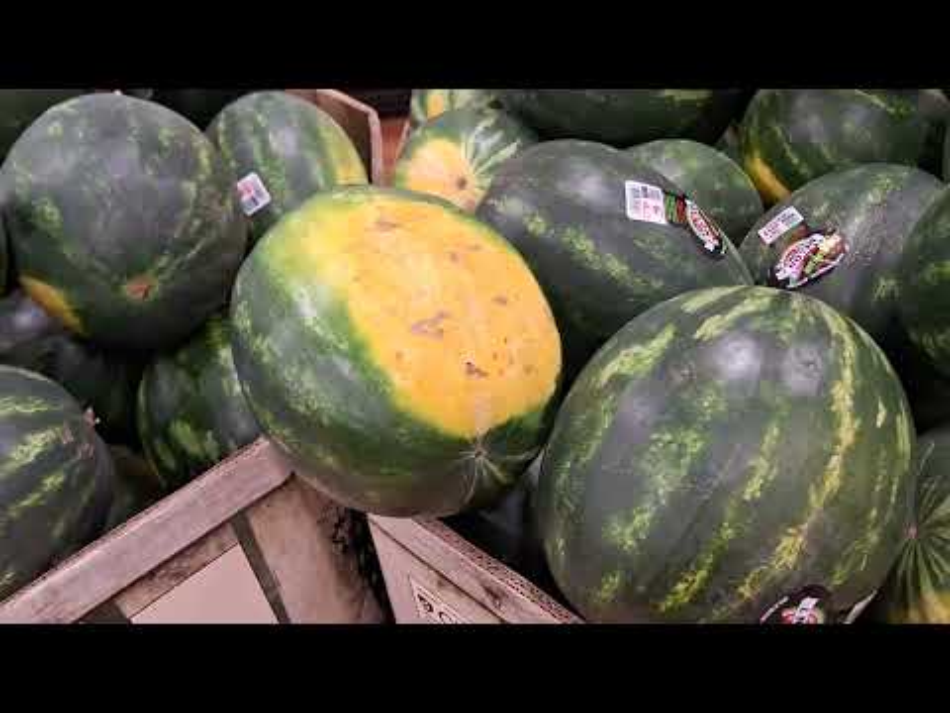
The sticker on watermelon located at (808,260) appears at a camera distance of 122.4 cm.
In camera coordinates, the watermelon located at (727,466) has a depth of 92.2 cm.
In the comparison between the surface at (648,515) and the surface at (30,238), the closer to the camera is the surface at (648,515).
